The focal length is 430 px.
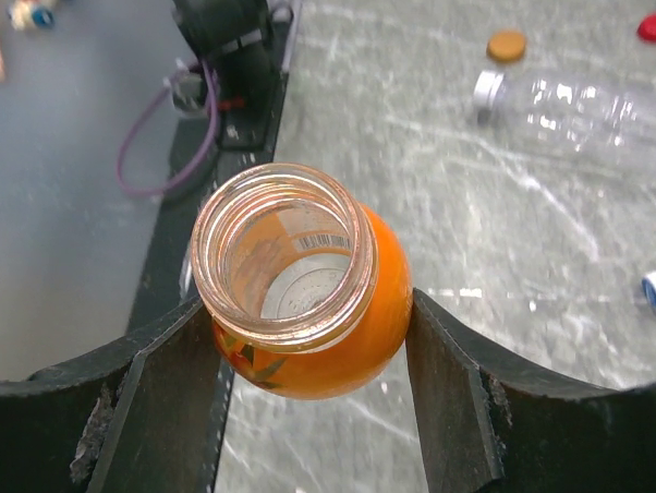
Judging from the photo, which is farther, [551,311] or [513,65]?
[513,65]

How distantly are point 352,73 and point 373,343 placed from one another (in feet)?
1.503

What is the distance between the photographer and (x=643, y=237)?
36.6 cm

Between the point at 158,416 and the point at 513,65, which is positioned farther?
the point at 513,65

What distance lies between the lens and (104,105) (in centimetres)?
55.5

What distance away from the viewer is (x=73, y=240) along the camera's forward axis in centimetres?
47.4

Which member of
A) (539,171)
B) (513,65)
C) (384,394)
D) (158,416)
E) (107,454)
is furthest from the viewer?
(513,65)

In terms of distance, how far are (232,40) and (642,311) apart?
435 mm

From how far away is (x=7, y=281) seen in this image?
1.538 ft

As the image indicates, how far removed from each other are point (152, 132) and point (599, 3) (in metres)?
0.538

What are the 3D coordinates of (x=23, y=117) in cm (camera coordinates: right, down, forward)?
(-41.4, -17.5, 57.6)

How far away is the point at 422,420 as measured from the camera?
117 millimetres

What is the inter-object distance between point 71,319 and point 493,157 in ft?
1.494

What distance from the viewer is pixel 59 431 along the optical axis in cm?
6.0

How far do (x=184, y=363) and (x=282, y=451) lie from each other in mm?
278

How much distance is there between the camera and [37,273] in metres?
0.466

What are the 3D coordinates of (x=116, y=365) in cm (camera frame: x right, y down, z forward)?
(-4.0, 2.3, 8.1)

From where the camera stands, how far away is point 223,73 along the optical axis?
468 millimetres

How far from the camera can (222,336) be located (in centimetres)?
11.2

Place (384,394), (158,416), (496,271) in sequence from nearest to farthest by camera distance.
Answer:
(158,416) < (384,394) < (496,271)

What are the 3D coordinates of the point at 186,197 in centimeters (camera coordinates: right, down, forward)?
(-15.4, -5.3, 46.6)
